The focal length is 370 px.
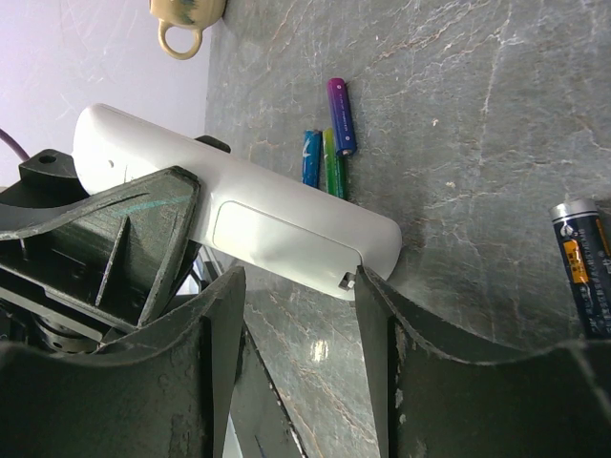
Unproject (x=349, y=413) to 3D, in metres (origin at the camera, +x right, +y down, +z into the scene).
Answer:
(0.025, 0.098, 0.198)

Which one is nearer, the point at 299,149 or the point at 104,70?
the point at 299,149

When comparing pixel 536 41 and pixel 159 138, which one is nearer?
pixel 536 41

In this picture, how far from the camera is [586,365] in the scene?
0.034 m

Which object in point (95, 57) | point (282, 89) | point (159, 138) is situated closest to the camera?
point (159, 138)

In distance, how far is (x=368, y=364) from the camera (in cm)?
12.1

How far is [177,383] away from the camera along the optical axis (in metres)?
0.068

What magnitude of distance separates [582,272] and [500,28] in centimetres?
8.1

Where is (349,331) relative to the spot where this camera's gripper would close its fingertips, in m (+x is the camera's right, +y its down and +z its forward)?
(0.027, 0.036, 0.049)

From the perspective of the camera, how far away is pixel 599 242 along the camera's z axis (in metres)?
0.087

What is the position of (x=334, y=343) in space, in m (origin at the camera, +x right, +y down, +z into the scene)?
(0.018, 0.066, 0.213)

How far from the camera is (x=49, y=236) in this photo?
0.165m

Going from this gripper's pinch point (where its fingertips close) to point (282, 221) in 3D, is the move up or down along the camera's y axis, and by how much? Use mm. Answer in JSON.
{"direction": "up", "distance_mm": 21}

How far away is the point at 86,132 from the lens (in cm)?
14.4

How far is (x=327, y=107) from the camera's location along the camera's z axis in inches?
8.77

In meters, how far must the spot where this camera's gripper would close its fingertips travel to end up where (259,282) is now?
0.196

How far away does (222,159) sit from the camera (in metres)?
0.146

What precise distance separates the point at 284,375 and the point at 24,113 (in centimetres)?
55.5

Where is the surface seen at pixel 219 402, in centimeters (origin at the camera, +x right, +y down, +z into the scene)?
(-2.3, 4.8, 10.3)

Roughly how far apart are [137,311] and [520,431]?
6.42 inches

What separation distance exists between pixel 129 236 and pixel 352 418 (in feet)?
0.471

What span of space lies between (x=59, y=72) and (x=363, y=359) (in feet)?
1.996

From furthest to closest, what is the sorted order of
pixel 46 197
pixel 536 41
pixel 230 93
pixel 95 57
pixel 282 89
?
pixel 95 57 > pixel 230 93 > pixel 282 89 > pixel 46 197 > pixel 536 41

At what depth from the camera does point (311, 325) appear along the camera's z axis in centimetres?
24.0

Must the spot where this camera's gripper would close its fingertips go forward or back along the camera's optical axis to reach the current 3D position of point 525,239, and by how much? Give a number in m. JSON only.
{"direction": "back", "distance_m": 0.039}

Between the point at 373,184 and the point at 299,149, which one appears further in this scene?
the point at 299,149

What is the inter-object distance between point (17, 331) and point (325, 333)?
184mm
